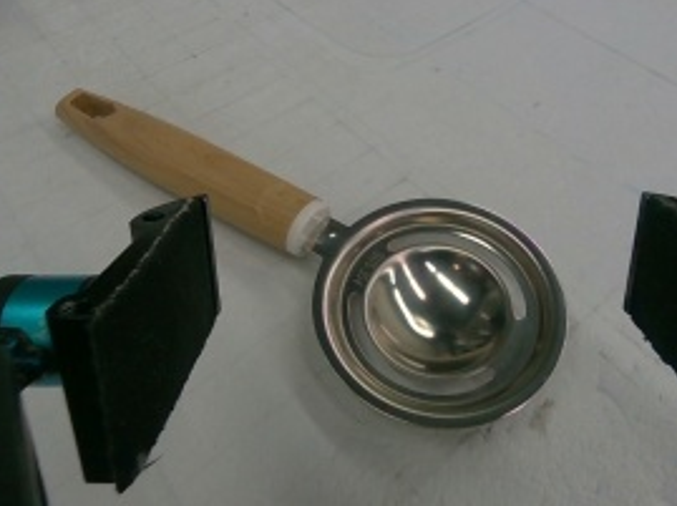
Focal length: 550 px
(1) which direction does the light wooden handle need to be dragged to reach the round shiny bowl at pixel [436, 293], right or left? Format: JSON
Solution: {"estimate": "right"}
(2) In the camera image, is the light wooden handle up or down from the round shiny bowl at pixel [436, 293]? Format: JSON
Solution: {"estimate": "up"}
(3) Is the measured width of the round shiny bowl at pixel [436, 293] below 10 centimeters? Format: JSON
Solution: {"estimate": true}
